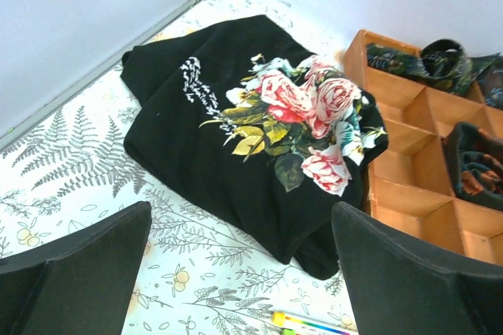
Question: Which border of the image, left or right, is farther from the wooden compartment tray at column 412, row 202?
Answer: Left.

Question: If this picture were projected onto a translucent screen, which side would the wooden compartment tray at column 412, row 202 be on for someone watching from behind it: left or right?
Answer: Left.

Question: When the black flowered cloth at column 492, row 170 is dragged toward the photo's centre, which side of it leads, right or left?
Answer: Left.

Question: If the goal is to get the black flowered cloth at column 492, row 170 farther from the photo's vertical midline, should I tap its left or right side?
Answer: Left.

